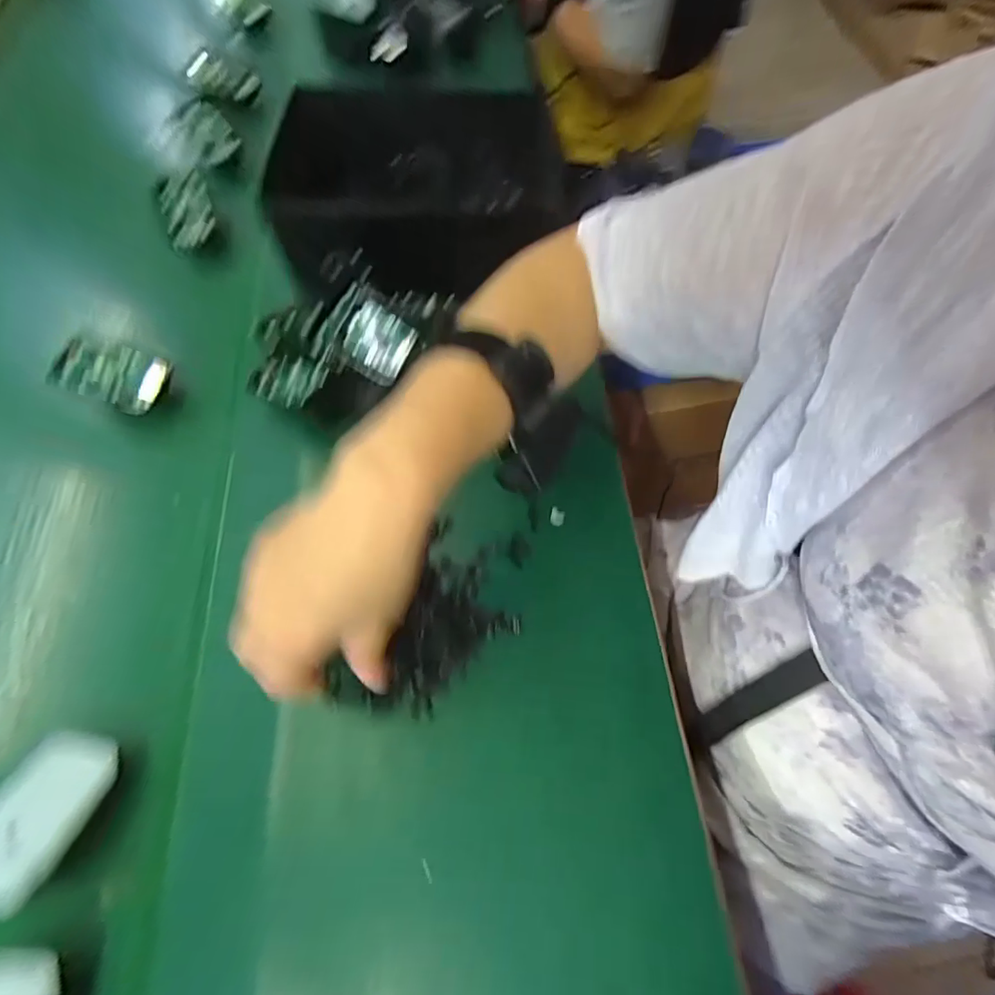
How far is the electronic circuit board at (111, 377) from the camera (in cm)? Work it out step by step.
Endpoints: (60, 351), (165, 395)
Actual span ≈ 8.9 cm
Span in the image = √((165 - 60)² + (395 - 351)²) = 114 px
Focal length ≈ 500 px
Distance = focal length · actual span / span in the image = 500 · 8.9 / 114 = 39.0 cm
